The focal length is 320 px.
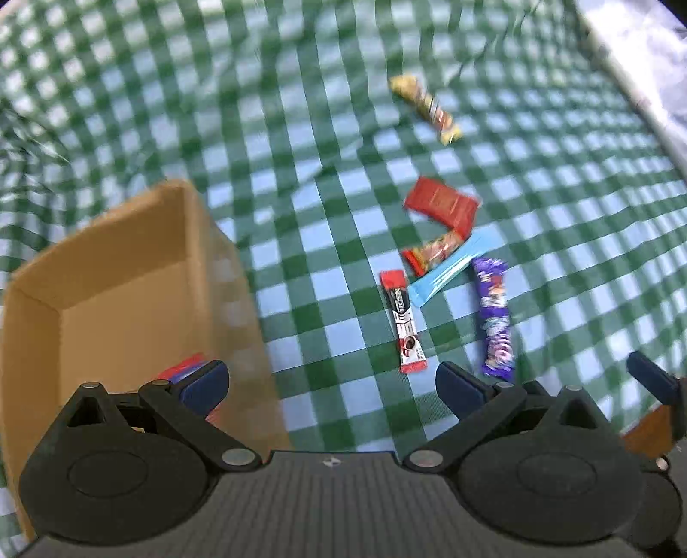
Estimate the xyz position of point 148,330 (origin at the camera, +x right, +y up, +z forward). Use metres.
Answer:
(-0.189, -0.046, 0.285)

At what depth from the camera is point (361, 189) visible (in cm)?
34.8

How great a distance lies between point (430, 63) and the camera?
364 millimetres

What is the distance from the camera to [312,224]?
0.34m

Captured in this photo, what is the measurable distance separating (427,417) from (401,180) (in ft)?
0.83

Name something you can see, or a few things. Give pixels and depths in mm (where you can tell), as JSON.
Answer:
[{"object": "red packet", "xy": [442, 203], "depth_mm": 325}, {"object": "green-and-white checked cloth", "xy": [300, 128], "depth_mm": 378}, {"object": "yellow wrapped bar", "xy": [427, 107], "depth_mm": 360}, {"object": "purple chocolate bar", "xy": [493, 317], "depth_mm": 254}, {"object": "red-and-blue packet", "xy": [184, 369]}, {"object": "light blue wrapper", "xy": [451, 268], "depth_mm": 294}]

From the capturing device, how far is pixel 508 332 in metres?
0.25

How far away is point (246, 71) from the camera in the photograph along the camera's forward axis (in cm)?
32.0

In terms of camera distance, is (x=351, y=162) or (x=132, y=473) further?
(x=351, y=162)

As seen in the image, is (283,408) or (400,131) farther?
(400,131)

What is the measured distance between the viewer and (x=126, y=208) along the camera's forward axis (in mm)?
230

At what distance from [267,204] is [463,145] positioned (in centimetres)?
25.9

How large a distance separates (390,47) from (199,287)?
0.40m

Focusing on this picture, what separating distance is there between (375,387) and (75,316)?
363mm

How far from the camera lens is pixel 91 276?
281mm

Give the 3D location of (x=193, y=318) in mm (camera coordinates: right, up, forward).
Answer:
(-135, -31, 284)

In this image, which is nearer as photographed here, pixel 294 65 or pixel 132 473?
pixel 132 473

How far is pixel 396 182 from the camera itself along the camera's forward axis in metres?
0.35
